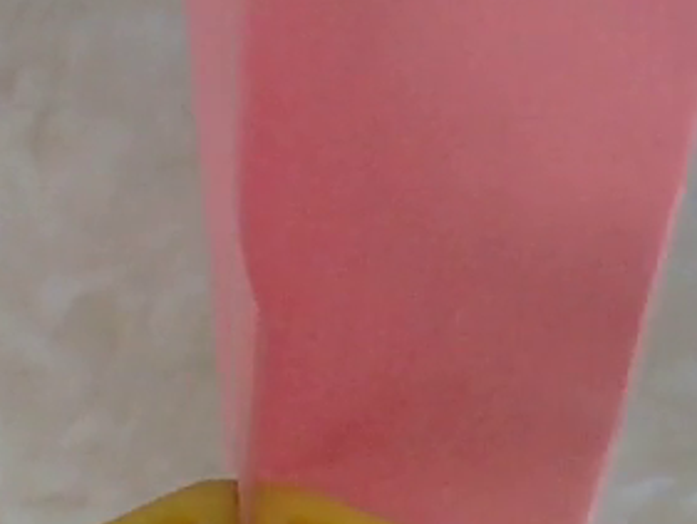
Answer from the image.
1. What is the depth value of point <120, 115>?
A) 313 mm
B) 514 mm
C) 116 mm
D) 191 mm
A
2. Camera-to-point <224, 490> range?
A) 89 mm
B) 43 mm
A
3. distance camera point <492, 192>
A) 783 mm
B) 292 mm
C) 478 mm
D) 1283 mm
B
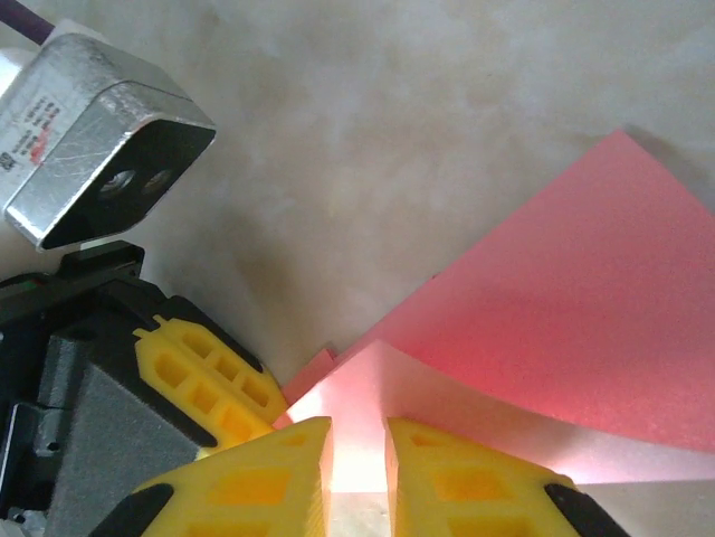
4. What is the depth value of point <623, 47>?
A) 99 mm
B) 62 mm
A
5. Camera-to-point <636, 138> range?
A) 425 mm
B) 47 mm
C) 204 mm
D) 98 mm
D
6. distance camera point <133, 445>
A) 217 mm
B) 106 mm
C) 444 mm
B
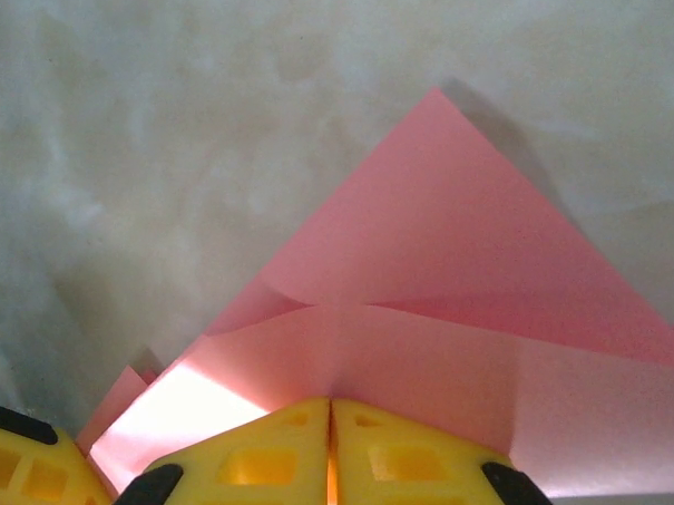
7. What is the depth value of point <84, 442>?
A) 131 mm
B) 259 mm
C) 515 mm
D) 1023 mm
A
8. Camera-to-point <388, 75> range?
A) 80 mm
B) 144 mm
A
9. distance camera point <357, 95>
A) 83 mm
B) 167 mm
A
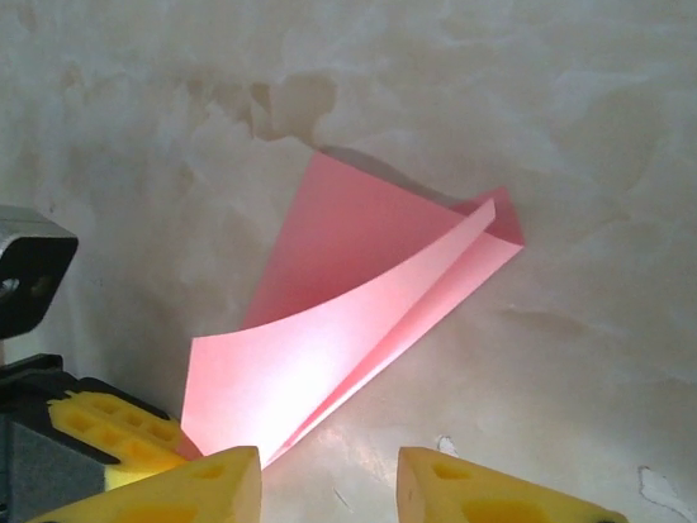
10. What is the depth value of point <418, 132>?
A) 159 mm
B) 44 mm
C) 84 mm
A
11. Camera-to-point <640, 457> range?
A) 123 mm
B) 191 mm
C) 461 mm
D) 297 mm
A
12. distance camera point <649, 327>
A) 125 mm
B) 237 mm
A
